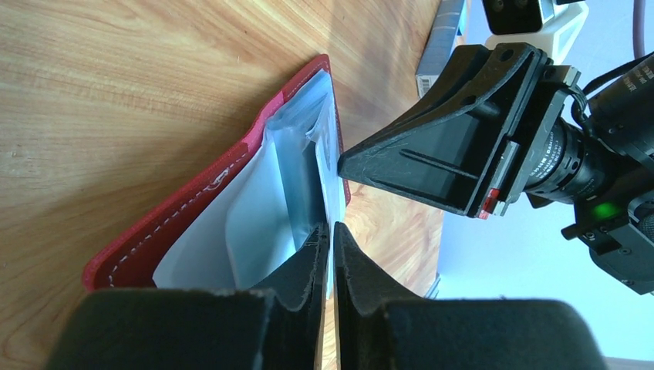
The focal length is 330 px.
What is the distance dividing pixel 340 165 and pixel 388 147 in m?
0.028

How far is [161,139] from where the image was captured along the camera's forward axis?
0.106 m

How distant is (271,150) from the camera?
0.434 ft

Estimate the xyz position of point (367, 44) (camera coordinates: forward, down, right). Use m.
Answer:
(0.244, -0.106, 0.025)

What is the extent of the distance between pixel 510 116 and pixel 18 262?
0.212 m

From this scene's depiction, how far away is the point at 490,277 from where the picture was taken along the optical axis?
0.740 meters

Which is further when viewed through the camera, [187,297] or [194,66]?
[194,66]

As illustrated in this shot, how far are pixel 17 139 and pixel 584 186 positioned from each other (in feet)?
0.964

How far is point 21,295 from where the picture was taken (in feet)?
0.258

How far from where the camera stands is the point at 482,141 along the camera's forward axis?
0.193 m

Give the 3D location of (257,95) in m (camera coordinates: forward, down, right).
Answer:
(0.145, -0.041, -0.033)

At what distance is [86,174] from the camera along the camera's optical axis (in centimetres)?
8.8

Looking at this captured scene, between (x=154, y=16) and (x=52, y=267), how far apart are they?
0.075 m

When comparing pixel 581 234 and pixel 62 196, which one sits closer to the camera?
pixel 62 196

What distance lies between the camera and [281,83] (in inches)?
6.22

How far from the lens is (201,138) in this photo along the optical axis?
0.120 meters

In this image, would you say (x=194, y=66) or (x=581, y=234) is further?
(x=581, y=234)

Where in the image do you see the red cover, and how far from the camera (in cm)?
[193,200], 10.8 cm

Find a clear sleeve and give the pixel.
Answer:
[297,177]
